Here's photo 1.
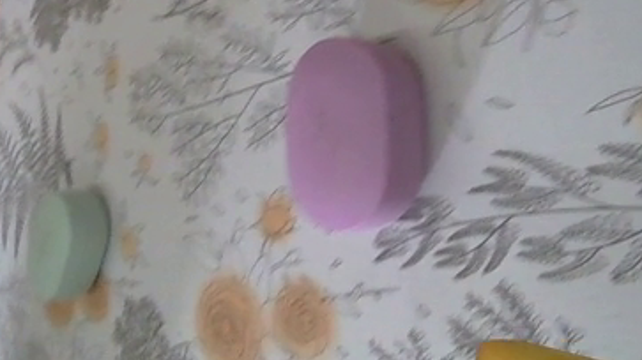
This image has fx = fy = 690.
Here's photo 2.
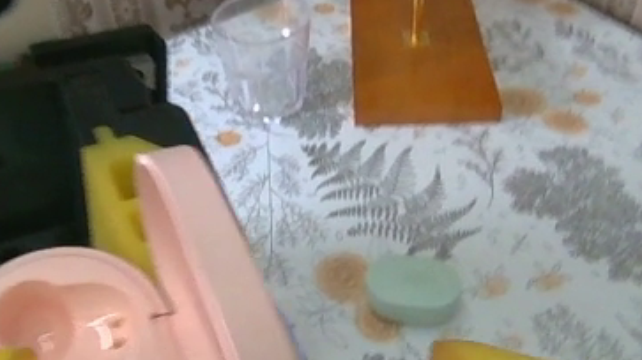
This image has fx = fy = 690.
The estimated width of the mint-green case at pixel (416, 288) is 6cm.
